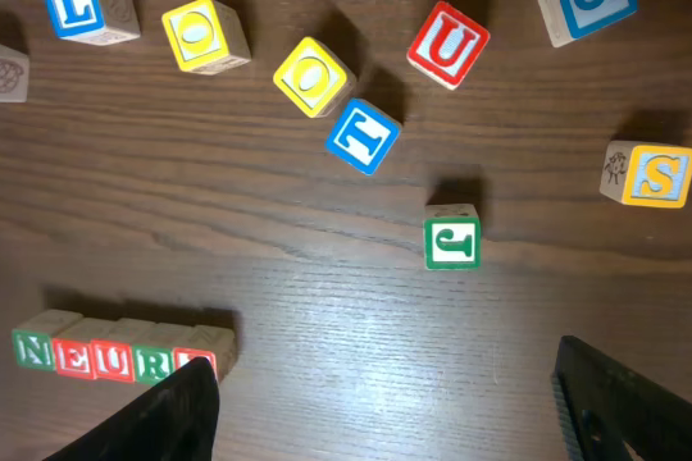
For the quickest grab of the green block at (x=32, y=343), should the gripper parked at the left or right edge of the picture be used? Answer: left
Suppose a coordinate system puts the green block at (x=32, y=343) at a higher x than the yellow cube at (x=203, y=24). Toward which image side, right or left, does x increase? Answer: left
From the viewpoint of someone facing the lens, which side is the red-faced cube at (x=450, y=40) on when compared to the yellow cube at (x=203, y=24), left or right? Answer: left
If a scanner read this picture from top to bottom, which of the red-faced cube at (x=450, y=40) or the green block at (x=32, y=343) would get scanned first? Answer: the red-faced cube
